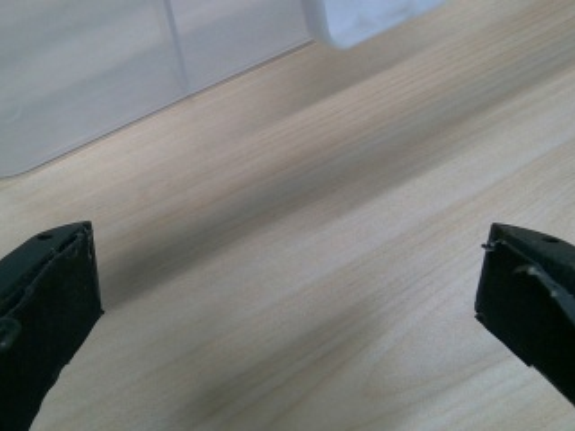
Q: So how far is the point at (51,207) from the box wall at (51,81)? Measure in meters.
A: About 0.053 m.
Q: Estimate the real-world distance between the point at (211,225) and the point at (311,374). Measure in meters.
A: Approximately 0.060 m.
Q: What's the depth to the point at (51,207)? Measure in meters.
A: That's 0.133 m.
